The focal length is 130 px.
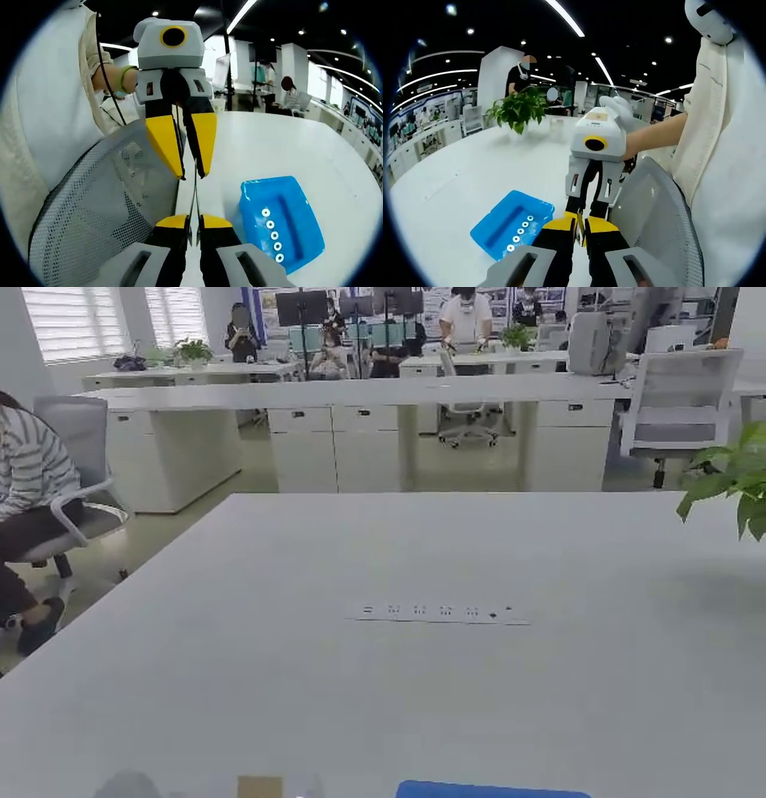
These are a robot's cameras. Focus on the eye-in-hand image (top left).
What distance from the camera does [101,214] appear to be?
140 mm

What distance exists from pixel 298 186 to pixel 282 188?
0.038 m

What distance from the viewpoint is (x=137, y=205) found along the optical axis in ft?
0.654

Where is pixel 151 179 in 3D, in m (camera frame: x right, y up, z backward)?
(-0.083, -0.052, -0.242)

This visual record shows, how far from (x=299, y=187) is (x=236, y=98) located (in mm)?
2749

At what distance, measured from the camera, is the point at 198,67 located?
128 millimetres

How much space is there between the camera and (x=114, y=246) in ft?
0.432

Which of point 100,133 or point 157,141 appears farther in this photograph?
point 100,133

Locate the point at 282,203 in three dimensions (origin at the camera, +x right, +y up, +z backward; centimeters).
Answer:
(18.1, -10.2, -19.5)

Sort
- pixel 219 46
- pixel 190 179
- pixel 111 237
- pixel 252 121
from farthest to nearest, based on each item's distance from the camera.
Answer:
1. pixel 219 46
2. pixel 252 121
3. pixel 190 179
4. pixel 111 237

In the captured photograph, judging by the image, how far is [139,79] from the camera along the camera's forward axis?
0.353ft

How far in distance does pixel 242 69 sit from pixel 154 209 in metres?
4.446

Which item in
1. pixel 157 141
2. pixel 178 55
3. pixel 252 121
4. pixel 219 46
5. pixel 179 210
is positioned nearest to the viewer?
pixel 157 141

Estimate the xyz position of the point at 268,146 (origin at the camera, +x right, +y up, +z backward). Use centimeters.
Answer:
(25.1, 2.2, -37.2)

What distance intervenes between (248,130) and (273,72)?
7.114 ft

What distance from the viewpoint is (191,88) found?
0.352 ft

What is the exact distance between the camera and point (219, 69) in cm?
72.0

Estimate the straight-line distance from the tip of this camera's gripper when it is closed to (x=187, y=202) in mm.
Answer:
112

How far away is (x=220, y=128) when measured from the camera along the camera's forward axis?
498 mm

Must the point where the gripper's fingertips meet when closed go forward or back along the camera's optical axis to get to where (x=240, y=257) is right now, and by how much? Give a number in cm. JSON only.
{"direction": "back", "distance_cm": 7.9}

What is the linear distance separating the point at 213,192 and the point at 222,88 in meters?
0.642

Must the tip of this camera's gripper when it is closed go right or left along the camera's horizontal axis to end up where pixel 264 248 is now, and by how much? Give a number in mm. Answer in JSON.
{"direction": "right", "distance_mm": 110}

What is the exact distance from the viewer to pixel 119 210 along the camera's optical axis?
168 millimetres

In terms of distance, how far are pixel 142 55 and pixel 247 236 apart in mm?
282

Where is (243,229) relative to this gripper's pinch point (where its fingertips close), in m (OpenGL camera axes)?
(0.082, -0.068, -0.049)

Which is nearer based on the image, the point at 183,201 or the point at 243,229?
the point at 243,229
